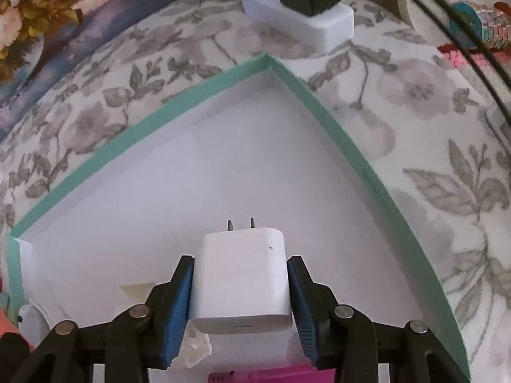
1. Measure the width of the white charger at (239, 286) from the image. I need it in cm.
The breadth of the white charger at (239, 286) is about 3.9 centimetres.
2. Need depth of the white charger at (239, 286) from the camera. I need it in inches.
The range from the camera to the white charger at (239, 286) is 3.9 inches.
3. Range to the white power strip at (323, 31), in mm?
The white power strip at (323, 31) sits 168 millimetres from the camera.
